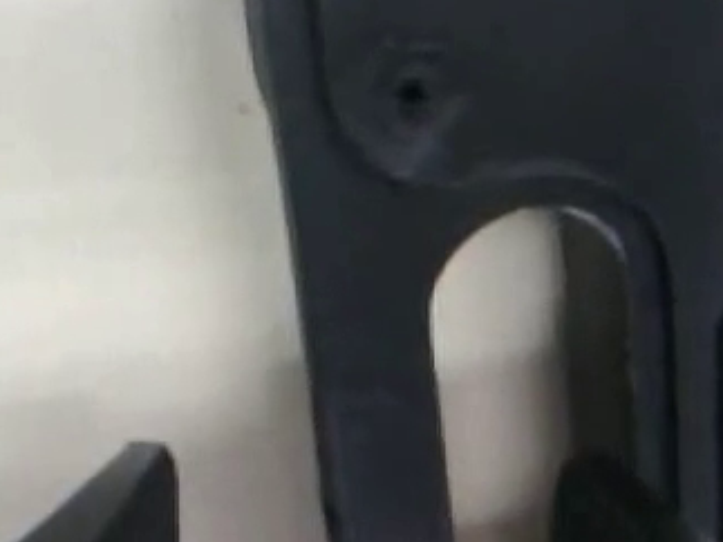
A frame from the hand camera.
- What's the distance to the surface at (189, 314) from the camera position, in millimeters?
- 133 millimeters
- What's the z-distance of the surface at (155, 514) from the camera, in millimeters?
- 107 millimeters
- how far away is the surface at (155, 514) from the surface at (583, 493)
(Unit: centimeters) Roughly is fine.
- 4 centimeters
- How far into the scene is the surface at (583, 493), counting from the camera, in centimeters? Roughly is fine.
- 11 centimeters
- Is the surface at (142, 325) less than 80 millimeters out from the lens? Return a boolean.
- False
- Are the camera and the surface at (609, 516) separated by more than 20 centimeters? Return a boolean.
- False
